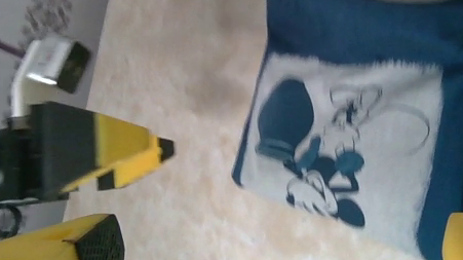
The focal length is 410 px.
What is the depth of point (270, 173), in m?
0.356
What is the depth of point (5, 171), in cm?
26.2
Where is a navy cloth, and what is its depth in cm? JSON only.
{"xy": [352, 62], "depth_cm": 33.7}
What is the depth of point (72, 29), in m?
0.729
